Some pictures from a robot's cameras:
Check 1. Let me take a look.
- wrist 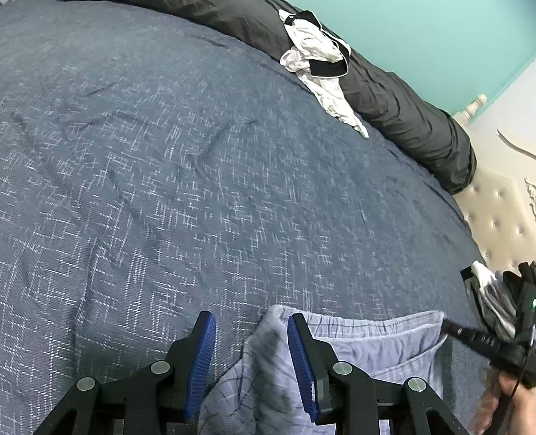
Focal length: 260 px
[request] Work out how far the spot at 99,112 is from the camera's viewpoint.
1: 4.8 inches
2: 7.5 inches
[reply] 2
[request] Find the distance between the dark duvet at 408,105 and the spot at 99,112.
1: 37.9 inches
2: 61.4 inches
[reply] 1
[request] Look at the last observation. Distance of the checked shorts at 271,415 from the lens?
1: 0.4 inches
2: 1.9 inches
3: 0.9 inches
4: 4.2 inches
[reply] 4
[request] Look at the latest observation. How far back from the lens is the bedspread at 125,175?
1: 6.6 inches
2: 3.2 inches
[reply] 1
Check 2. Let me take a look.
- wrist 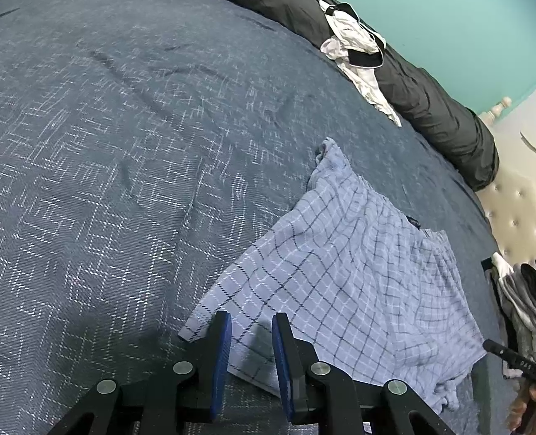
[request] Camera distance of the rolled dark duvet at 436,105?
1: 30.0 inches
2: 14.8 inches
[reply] 1
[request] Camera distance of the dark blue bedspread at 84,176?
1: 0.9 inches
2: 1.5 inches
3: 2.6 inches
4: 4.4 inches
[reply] 4
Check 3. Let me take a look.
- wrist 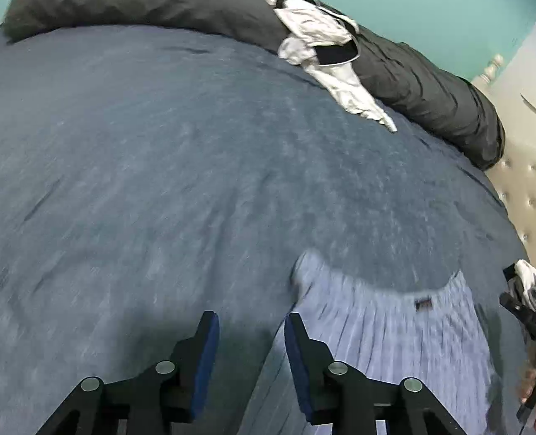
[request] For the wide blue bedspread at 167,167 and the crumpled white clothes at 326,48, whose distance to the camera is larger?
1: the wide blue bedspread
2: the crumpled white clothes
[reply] 2
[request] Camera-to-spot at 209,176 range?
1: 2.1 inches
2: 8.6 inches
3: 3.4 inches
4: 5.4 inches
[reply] 2
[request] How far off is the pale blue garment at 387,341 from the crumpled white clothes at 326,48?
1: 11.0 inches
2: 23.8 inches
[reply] 2
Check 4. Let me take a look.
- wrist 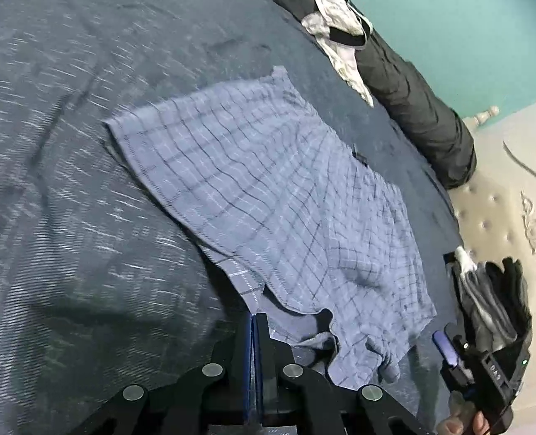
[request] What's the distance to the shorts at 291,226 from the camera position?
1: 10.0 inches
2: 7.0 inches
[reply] 2
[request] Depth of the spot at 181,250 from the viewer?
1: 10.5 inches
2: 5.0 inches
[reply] 2
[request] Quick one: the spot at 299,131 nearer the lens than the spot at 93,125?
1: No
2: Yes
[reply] 1
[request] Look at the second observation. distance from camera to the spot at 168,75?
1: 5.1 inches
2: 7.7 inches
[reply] 2
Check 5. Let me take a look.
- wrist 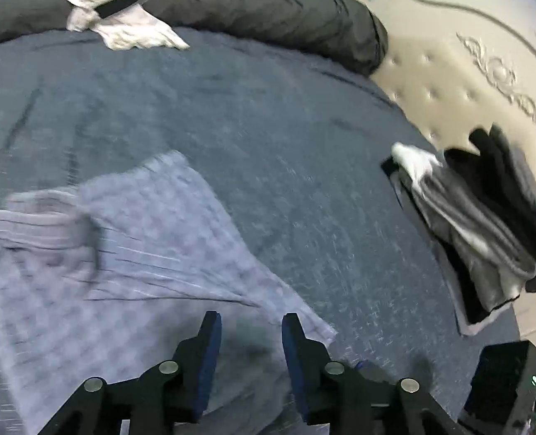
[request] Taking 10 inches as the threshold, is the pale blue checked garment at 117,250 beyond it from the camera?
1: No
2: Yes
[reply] 1
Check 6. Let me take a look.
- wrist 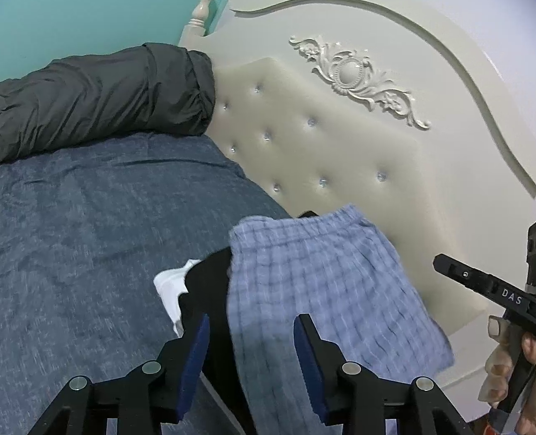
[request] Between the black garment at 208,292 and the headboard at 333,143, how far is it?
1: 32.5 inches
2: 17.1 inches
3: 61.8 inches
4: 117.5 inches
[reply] 2
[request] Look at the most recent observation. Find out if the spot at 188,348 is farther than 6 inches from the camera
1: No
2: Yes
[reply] 1
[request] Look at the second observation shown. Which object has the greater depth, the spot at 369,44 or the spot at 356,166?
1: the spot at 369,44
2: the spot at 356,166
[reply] 1
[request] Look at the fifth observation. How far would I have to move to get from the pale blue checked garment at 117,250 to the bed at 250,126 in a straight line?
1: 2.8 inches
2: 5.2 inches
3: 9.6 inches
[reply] 3
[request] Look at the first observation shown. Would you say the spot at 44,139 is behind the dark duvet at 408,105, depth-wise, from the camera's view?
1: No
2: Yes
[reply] 1
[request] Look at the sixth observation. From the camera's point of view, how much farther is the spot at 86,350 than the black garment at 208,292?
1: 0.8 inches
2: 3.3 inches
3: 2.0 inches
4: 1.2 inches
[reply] 3
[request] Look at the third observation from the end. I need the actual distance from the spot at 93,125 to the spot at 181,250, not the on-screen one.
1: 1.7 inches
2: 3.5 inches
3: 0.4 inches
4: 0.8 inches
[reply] 2
